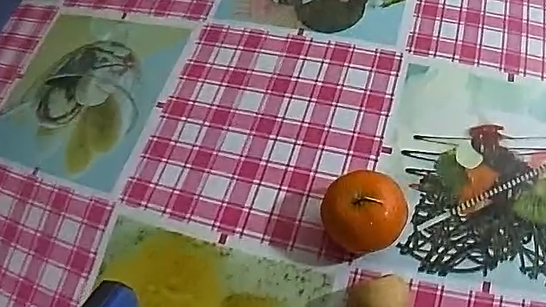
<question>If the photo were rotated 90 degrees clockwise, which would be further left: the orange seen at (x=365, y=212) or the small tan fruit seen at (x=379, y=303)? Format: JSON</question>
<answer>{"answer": "the small tan fruit"}</answer>
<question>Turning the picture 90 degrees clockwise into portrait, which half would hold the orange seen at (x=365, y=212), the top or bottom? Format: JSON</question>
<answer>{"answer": "bottom"}</answer>
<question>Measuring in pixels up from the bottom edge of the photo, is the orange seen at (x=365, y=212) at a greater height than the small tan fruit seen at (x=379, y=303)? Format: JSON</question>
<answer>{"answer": "yes"}</answer>
